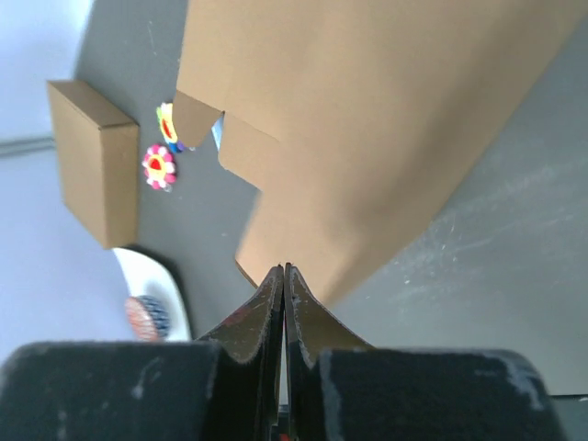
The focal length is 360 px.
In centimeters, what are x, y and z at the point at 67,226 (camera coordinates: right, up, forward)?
(-52.4, -0.6, 82.6)

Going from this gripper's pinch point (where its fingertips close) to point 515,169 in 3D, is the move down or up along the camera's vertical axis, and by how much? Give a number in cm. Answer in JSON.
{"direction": "up", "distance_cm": 6.1}

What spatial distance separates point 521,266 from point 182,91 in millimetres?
368

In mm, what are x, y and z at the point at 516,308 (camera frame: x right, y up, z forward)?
(190, -72, 304)

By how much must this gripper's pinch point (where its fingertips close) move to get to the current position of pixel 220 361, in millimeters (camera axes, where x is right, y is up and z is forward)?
(-3, 8, -117)

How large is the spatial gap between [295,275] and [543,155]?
0.760 feet

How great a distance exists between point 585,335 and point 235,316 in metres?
0.312

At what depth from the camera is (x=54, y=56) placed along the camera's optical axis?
0.651 meters

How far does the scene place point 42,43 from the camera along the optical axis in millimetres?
614

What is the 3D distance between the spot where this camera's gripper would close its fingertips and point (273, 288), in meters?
0.036

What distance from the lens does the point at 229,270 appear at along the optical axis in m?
0.555

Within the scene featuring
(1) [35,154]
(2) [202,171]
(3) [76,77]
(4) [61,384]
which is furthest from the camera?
(1) [35,154]

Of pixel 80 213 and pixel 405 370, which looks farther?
pixel 80 213

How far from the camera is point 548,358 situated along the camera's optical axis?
0.300 metres

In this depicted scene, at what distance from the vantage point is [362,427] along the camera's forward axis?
29 millimetres

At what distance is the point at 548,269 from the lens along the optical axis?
0.280 metres

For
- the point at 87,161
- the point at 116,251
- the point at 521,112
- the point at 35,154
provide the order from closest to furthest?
the point at 521,112, the point at 87,161, the point at 116,251, the point at 35,154

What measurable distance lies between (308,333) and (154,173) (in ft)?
1.770

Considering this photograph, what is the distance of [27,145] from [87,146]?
37.0cm

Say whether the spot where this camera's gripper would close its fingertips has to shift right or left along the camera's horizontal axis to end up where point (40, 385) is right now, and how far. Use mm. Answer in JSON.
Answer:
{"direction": "left", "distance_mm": 18}

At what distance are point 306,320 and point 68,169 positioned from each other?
29.27 inches

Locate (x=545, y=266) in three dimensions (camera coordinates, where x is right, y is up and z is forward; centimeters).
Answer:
(19.8, -3.4, 28.0)

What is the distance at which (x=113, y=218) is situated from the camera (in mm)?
659

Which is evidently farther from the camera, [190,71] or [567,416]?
[190,71]

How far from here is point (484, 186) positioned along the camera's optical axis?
0.289m

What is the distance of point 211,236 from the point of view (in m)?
0.557

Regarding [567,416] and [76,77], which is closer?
[567,416]
